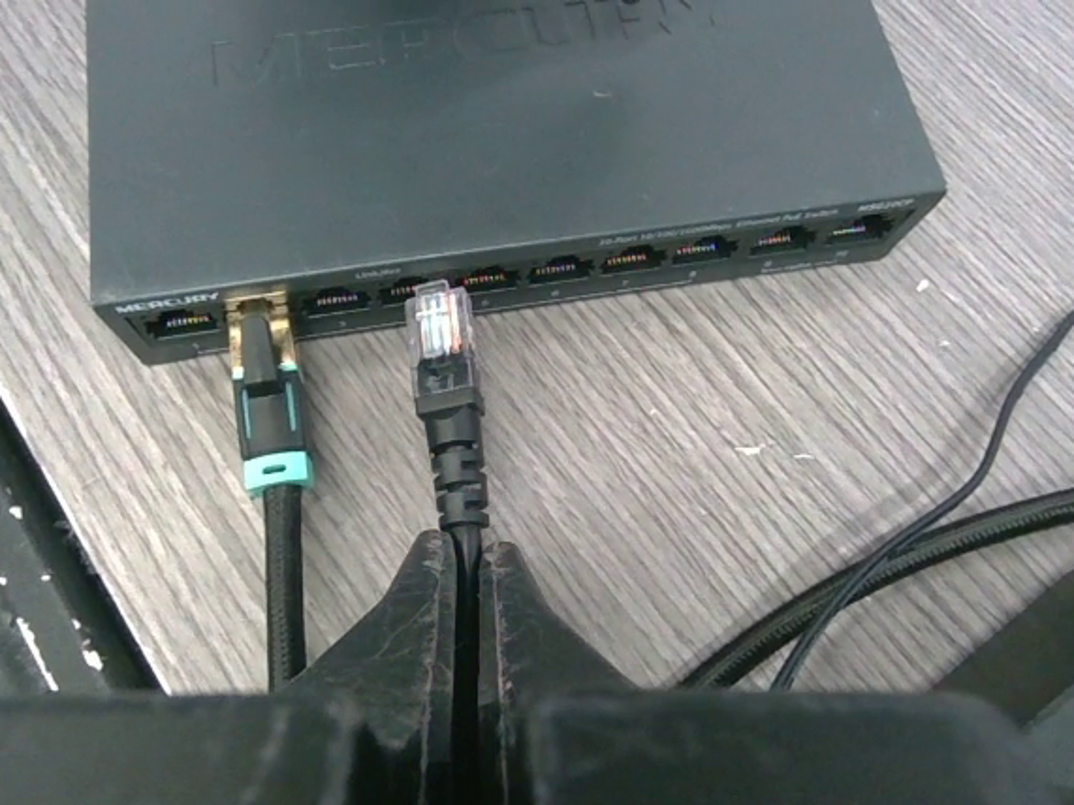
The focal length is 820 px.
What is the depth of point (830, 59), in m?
0.159
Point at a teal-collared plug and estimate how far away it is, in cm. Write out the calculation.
Pixel: (271, 424)
Endpoints: (260, 295), (278, 486)
Span in the image = √((278 − 260)² + (486 − 295)²) = 192 px
True span ≈ 3.5 cm
Depth = focal length × true span ÷ span in the image = 820 × 3.5 ÷ 192 = 14.9 cm
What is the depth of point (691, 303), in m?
0.170
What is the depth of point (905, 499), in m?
0.158
